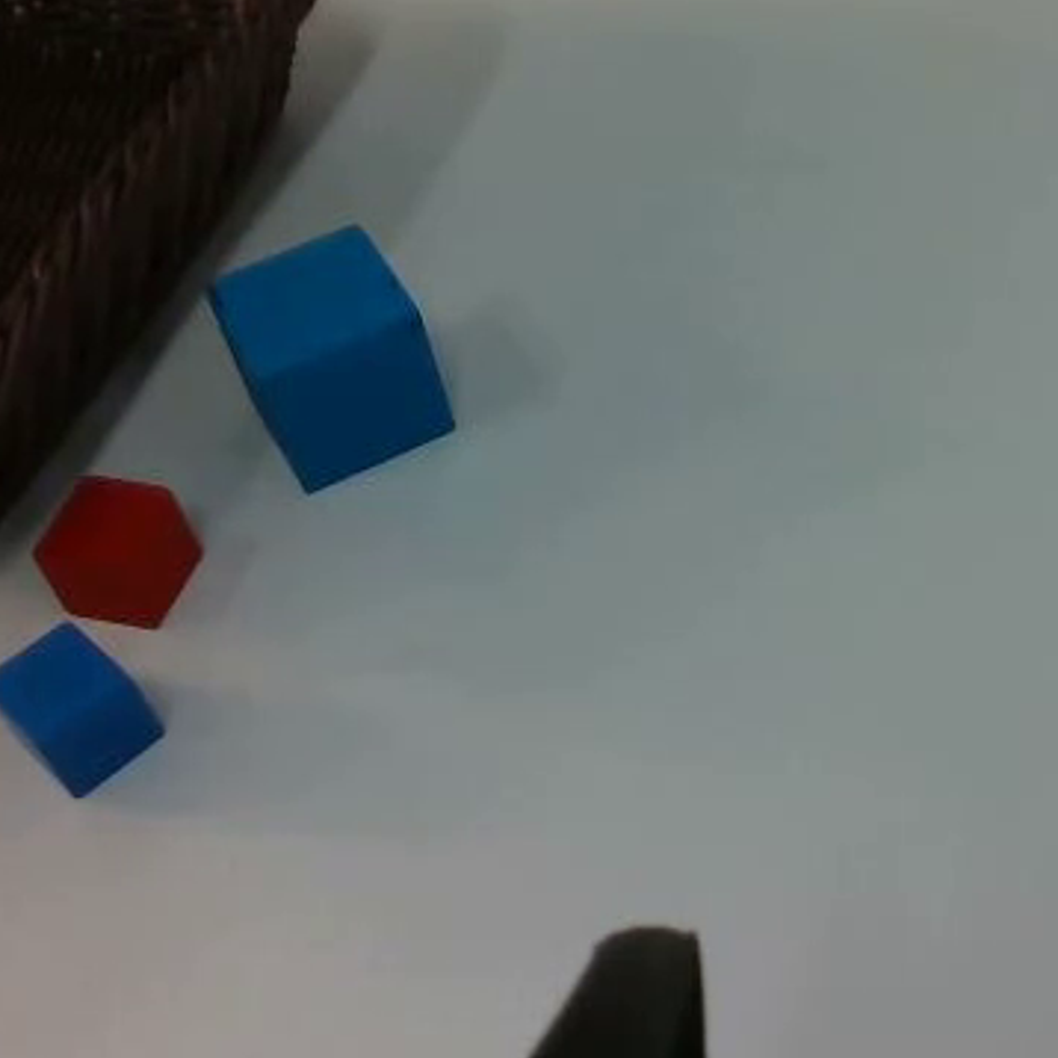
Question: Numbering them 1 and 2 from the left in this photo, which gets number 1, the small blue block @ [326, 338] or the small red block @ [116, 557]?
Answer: the small red block

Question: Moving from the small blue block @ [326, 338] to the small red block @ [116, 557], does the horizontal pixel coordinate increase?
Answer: no

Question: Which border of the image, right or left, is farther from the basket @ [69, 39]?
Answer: right

